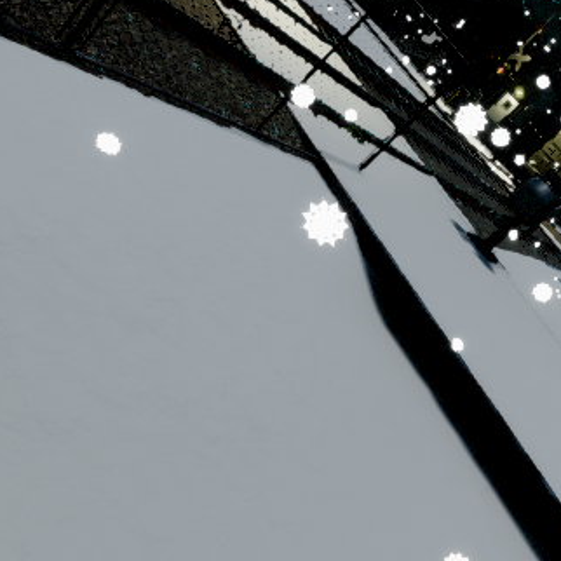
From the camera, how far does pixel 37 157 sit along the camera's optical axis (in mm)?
3325

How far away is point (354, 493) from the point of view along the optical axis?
3.81 m

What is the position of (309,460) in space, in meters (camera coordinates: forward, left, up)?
(3.72, -0.22, -1.14)

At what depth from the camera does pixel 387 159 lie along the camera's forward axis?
30.1 feet

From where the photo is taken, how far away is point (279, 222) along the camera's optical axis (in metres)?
5.06

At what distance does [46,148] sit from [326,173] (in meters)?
3.68

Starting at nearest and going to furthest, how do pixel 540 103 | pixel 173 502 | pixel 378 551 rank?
pixel 173 502 → pixel 378 551 → pixel 540 103

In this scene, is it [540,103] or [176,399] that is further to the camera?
[540,103]

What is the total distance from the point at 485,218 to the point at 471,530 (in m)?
10.7

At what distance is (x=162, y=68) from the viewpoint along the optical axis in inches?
202

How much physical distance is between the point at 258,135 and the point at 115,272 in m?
2.98

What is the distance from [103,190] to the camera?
140 inches

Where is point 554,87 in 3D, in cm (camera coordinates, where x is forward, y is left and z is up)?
(5431, -2957, 2077)

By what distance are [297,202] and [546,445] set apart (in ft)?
11.5

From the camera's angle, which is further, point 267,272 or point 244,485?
point 267,272

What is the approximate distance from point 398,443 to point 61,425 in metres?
2.71

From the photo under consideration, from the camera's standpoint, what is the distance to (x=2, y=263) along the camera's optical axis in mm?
2915

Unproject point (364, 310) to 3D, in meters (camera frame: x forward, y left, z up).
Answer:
(5.78, -0.91, -0.30)

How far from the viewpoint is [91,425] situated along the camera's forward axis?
112 inches

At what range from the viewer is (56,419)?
2.75 m

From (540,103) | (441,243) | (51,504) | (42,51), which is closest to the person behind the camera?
(51,504)

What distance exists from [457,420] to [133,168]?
12.8ft

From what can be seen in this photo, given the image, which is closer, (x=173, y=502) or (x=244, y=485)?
(x=173, y=502)
